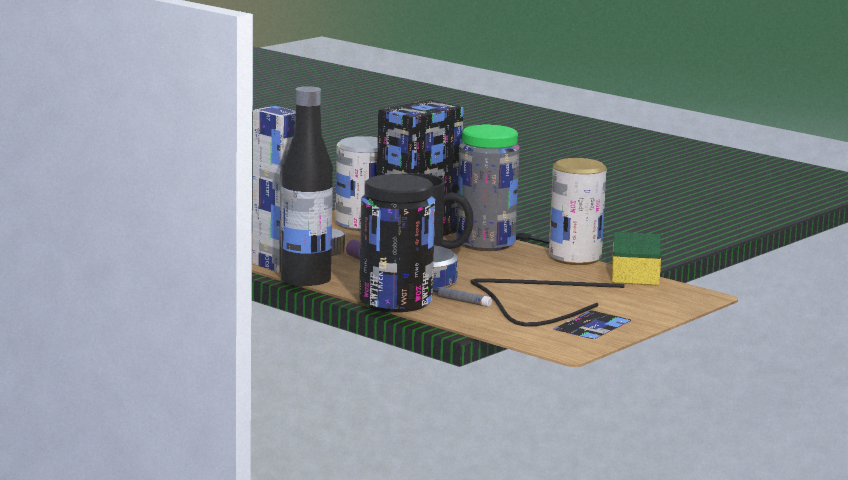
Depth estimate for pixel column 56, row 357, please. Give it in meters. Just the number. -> 2.21
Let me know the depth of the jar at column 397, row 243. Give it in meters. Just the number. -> 2.37
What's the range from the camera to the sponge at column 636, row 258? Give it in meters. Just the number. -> 2.51
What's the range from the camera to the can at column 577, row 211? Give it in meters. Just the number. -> 2.57
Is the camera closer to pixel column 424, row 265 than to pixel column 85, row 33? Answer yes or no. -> No
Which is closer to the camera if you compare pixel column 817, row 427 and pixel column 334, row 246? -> pixel column 334, row 246
